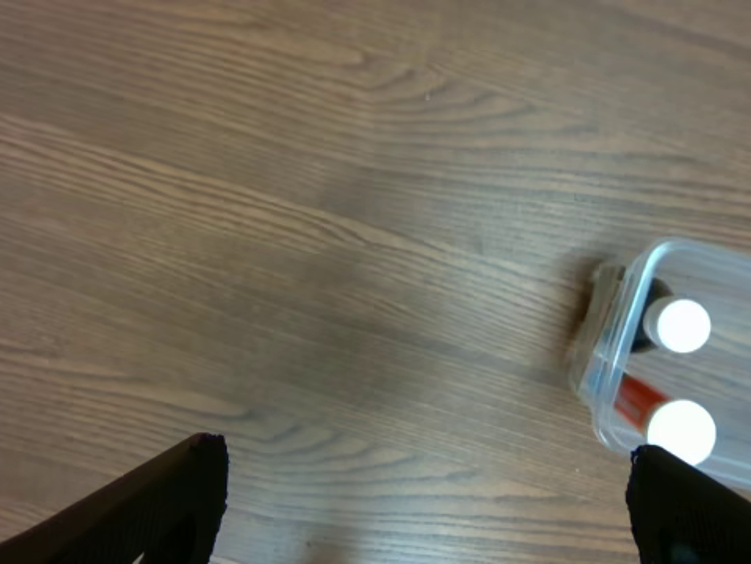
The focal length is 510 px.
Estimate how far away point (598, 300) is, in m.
0.382
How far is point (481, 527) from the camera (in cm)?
40.0
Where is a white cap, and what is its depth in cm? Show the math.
Position in the image: (676, 318)
Edges: (677, 298), (677, 351)
Span in the image = 351 - 298 = 53 px
Physical span ≈ 3.0 cm
Depth = focal length × physical span / span in the image = 510 × 3.0 / 53 = 28.9 cm
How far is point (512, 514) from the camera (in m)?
0.400
